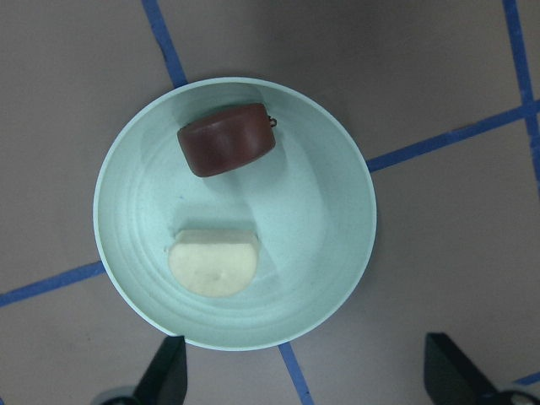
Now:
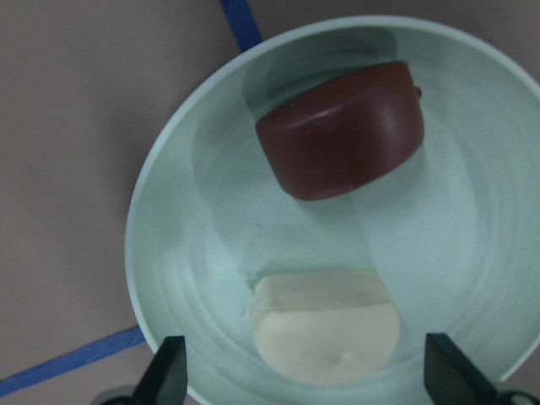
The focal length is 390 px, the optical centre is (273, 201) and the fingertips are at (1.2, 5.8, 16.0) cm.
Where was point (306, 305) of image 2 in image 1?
[200, 241]
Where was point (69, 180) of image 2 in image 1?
[64, 160]
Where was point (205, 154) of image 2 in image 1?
[149, 149]
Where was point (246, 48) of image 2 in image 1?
[174, 88]
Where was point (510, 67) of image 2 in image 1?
[321, 110]
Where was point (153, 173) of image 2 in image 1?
[115, 156]
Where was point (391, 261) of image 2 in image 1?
[266, 228]
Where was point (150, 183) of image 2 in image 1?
[112, 162]
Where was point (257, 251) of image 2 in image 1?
[179, 214]
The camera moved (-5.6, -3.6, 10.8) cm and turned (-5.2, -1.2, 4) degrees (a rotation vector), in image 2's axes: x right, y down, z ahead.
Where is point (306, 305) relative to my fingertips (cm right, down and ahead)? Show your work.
In image 1: (200, 241)
Lens distortion: small
Without the rotation = (200, 241) rotated by (5.2, 1.2, -4) degrees = (211, 210)
Shift in x = 211 - 306 = -95 px
Pixels from centre = 211 - 273 = -62 px
Depth = (focal length · move right - pixels from centre · move ahead) / shift = (390 · (-5.6) - (-62) · 10.8) / (-95) = (-2184 - (-669.6)) / (-95) = -1514.4 / (-95) = 15.9 cm
Right of the camera = (x - centre x) · depth / focal length = (306 - 273) · 15.9 / 390 = 1.3 cm
Down from the camera = (y - centre y) · depth / focal length = (305 - 201) · 15.9 / 390 = 4.2 cm
From the fingertips = (right, down, depth) - fingertips = (1.3, 4.2, 15.9) - (1.2, 5.8, 16.0) = (0.1, -1.6, -0.1) cm
Between the fingers? maybe
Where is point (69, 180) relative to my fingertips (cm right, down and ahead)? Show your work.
In image 1: (64, 160)
Lens distortion: small
Without the rotation = (64, 160) rotated by (5.2, 1.2, -4) degrees = (68, 139)
Shift in y = 139 - 180 = -41 px
Pixels from centre = 139 - 201 = -62 px
Depth = (focal length · move down - pixels from centre · move ahead) / shift = (390 · (-3.6) - (-62) · 10.8) / (-41) = (-1404 - (-669.6)) / (-41) = -734.4 / (-41) = 17.9 cm
Right of the camera = (x - centre x) · depth / focal length = (69 - 273) · 17.9 / 390 = -9.4 cm
Down from the camera = (y - centre y) · depth / focal length = (180 - 201) · 17.9 / 390 = -1.0 cm
From the fingertips = (right, down, depth) - fingertips = (-9.4, -1.0, 17.9) - (1.2, 5.8, 16.0) = (-10.6, -6.8, 1.9) cm
Between the fingers? no
